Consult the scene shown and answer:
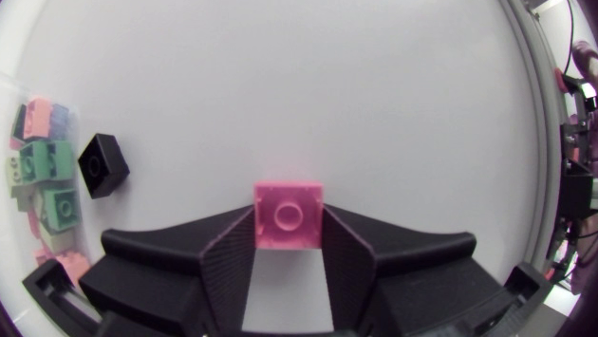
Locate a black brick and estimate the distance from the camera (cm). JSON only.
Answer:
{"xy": [102, 165], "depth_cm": 9.0}

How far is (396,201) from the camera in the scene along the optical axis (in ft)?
0.399

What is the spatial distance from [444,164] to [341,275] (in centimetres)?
10.6

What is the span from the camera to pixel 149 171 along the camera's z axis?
0.113 m

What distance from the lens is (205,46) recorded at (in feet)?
0.364

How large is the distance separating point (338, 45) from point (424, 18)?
86 millimetres

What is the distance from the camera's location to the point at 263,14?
0.111 meters

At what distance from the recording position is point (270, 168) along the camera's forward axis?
0.117 meters

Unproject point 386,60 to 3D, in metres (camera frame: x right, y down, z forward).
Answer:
(0.057, -0.068, 0.117)

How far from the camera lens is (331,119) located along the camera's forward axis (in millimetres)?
117

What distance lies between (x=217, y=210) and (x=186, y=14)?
0.450 ft

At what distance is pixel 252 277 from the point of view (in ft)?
0.394

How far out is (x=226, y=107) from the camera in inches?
4.49

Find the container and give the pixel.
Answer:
(22, 140)

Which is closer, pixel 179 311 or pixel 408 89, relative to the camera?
pixel 179 311

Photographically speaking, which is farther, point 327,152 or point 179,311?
point 327,152

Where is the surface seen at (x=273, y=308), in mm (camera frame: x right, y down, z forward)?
(-15, 95, 122)

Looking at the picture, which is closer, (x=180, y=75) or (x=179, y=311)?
(x=179, y=311)

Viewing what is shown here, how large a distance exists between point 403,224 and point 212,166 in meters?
0.122

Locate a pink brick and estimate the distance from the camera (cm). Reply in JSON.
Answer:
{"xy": [289, 215], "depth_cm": 9.9}
